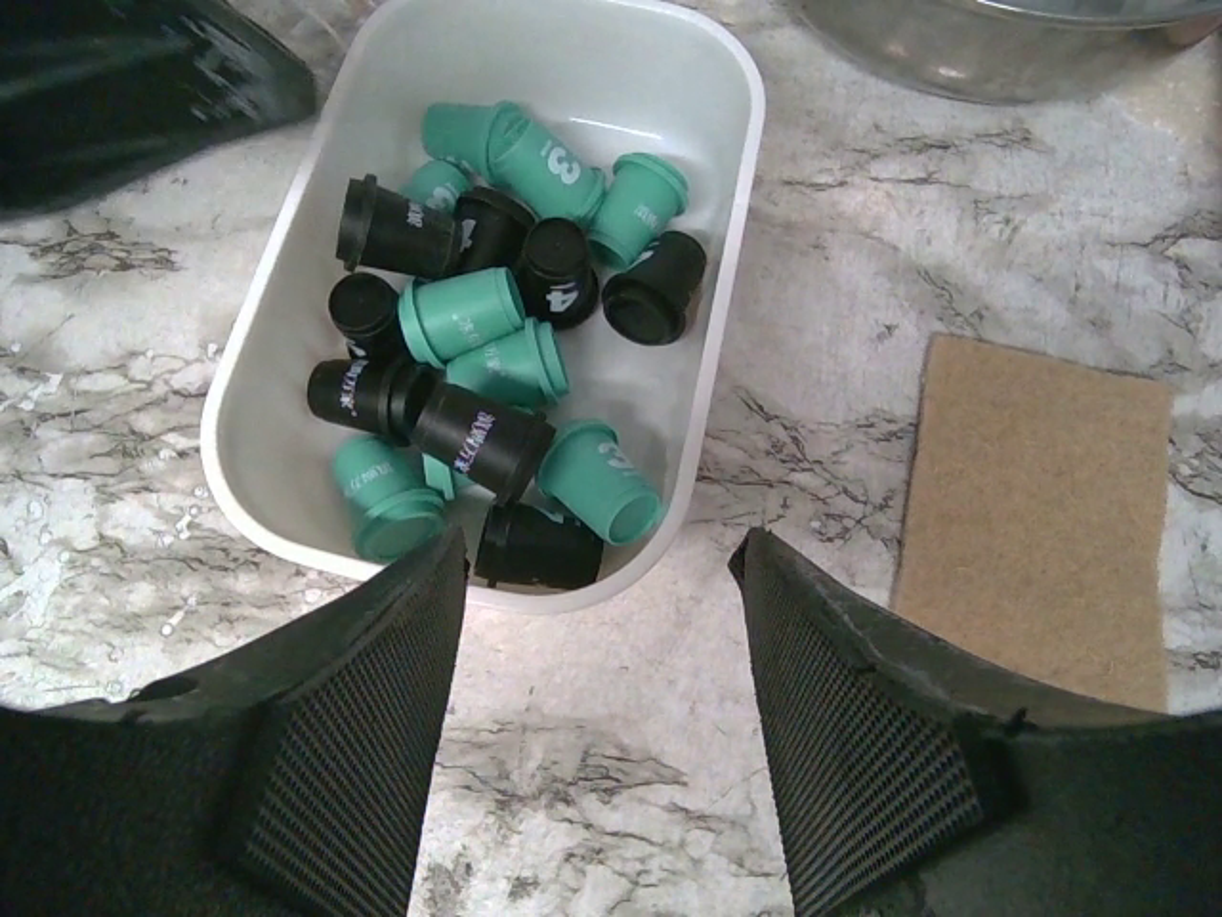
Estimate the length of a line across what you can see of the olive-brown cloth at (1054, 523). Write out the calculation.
True span ≈ 10.1 cm
Endpoints: (907, 503), (1159, 538)
Apparent span = √((1159 − 907)² + (538 − 503)²) = 254 px
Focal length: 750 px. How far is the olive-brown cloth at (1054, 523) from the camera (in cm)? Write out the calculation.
Depth = focal length × true span ÷ apparent span = 750 × 10.1 ÷ 254 = 29.8 cm
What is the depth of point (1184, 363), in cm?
32.5
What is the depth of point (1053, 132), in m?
0.36
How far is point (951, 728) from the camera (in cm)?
5.9
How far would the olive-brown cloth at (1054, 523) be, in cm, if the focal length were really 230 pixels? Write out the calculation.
Depth = focal length × true span ÷ apparent span = 230 × 10.1 ÷ 254 = 9.1 cm
